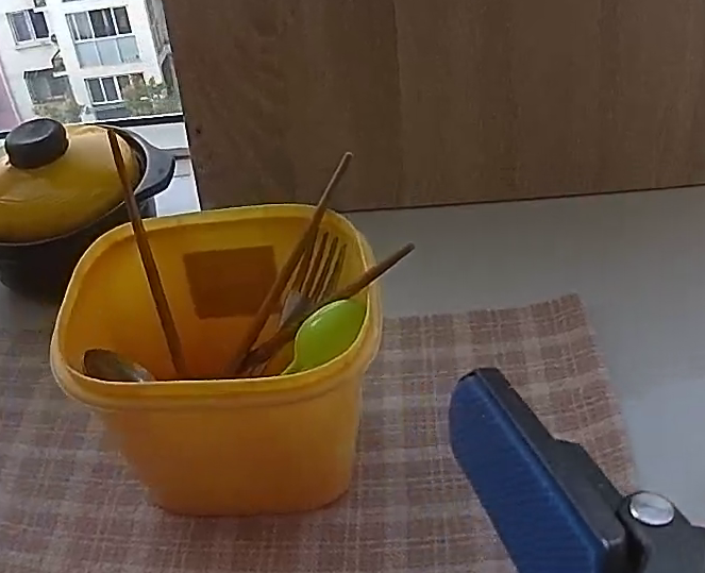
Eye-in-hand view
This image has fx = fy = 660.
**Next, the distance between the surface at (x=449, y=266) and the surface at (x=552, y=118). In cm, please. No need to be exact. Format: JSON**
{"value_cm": 15}

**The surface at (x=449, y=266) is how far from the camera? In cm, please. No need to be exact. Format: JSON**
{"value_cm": 51}

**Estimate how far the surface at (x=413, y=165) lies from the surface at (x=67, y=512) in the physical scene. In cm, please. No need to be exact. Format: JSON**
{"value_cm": 37}

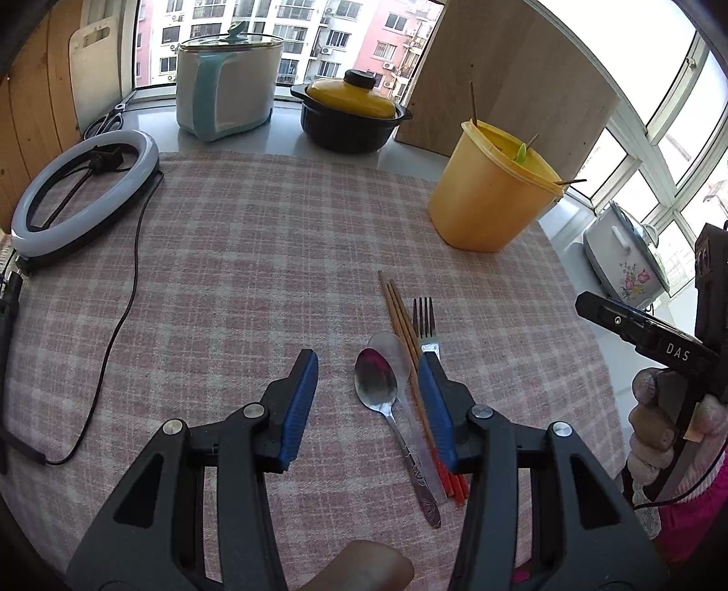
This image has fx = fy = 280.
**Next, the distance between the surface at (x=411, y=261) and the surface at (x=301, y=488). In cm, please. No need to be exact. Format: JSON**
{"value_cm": 25}

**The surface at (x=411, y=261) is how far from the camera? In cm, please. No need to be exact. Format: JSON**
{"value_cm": 31}

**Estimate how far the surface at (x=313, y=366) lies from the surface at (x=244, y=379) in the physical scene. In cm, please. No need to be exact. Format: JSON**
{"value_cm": 11}

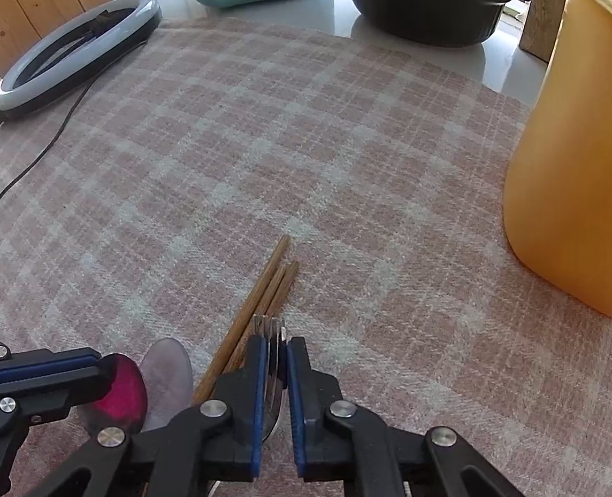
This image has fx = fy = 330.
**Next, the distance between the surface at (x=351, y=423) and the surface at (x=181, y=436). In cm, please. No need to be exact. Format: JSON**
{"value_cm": 4}

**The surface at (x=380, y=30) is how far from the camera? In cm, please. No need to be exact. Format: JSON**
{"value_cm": 26}

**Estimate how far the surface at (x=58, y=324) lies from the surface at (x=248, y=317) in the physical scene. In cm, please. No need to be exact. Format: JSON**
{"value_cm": 12}

